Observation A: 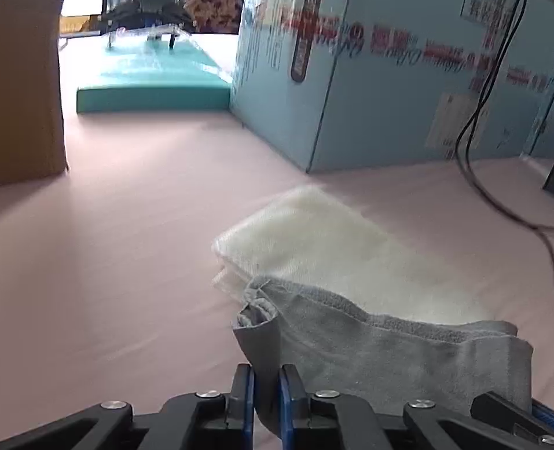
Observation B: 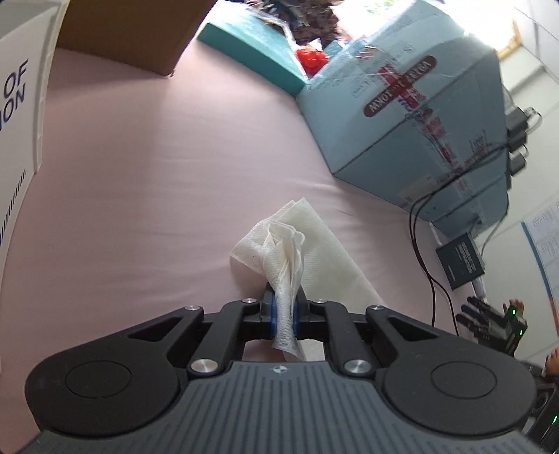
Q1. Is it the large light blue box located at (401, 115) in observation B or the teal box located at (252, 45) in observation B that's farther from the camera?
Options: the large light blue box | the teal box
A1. the teal box

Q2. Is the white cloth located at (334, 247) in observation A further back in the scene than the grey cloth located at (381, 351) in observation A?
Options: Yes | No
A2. Yes

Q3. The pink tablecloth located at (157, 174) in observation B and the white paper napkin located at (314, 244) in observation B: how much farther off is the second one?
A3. 3.1 centimetres

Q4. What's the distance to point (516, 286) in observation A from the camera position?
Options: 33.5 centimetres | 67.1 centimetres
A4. 33.5 centimetres

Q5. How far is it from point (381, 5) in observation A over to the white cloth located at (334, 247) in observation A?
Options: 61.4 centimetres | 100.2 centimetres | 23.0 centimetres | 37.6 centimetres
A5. 23.0 centimetres

